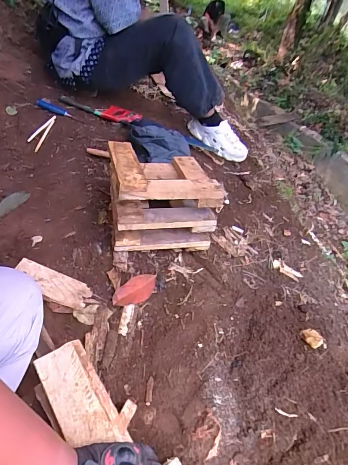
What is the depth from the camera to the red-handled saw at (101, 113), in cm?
131.9
